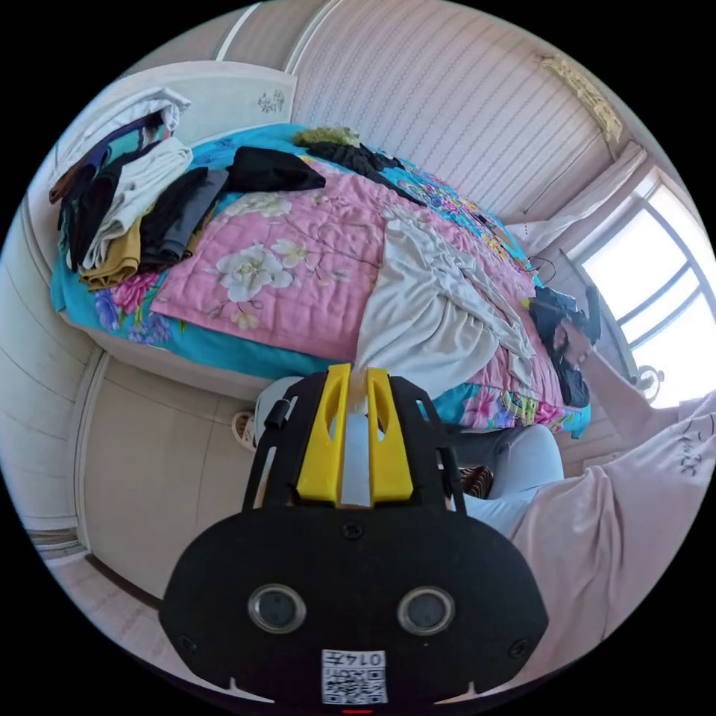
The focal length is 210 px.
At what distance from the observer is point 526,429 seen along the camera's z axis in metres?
0.63

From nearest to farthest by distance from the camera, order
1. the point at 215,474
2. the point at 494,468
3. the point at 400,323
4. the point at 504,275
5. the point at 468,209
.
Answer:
the point at 400,323 < the point at 494,468 < the point at 215,474 < the point at 504,275 < the point at 468,209

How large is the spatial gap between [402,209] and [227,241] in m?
0.75

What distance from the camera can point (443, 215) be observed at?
3.373ft

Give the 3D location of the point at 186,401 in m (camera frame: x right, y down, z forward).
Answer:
(-0.853, 0.178, 0.804)

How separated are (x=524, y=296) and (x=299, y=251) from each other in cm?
126.3

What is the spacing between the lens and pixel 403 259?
0.57 meters

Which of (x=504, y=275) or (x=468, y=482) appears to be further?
(x=504, y=275)

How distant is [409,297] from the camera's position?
0.51 metres

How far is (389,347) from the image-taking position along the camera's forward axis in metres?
0.44

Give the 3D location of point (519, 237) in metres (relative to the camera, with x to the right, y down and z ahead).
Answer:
(1.948, -1.575, 1.884)

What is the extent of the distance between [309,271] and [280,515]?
0.47 meters

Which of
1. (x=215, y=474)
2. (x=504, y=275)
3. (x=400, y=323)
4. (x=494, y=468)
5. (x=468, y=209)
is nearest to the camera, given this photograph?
(x=400, y=323)

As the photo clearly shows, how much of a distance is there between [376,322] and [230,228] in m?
0.43

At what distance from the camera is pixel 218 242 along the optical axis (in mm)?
365

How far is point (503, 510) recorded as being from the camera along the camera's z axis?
0.946ft

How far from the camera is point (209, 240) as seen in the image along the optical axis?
0.36 meters

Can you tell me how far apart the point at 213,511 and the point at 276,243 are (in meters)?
1.06

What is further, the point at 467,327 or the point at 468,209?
the point at 468,209

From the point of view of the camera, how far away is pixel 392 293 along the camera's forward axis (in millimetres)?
496

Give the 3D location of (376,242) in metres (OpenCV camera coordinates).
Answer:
(0.042, -0.363, 0.565)

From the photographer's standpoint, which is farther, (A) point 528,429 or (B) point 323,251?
(A) point 528,429

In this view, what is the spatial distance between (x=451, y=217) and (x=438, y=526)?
152.6 centimetres
